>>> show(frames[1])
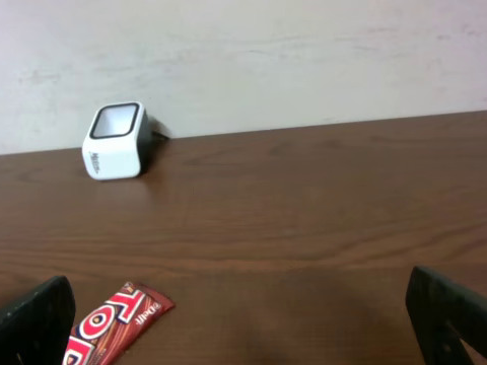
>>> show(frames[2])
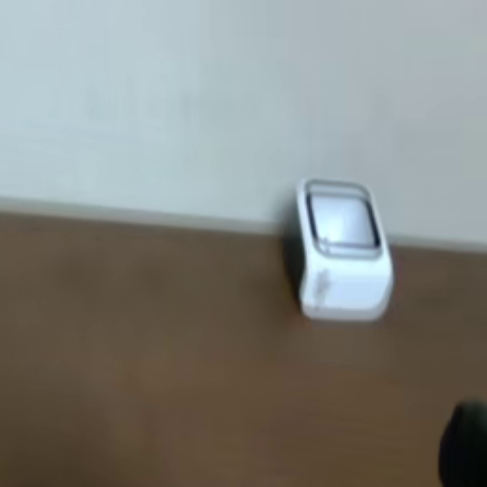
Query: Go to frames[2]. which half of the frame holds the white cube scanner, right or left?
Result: right
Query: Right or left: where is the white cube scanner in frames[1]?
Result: left
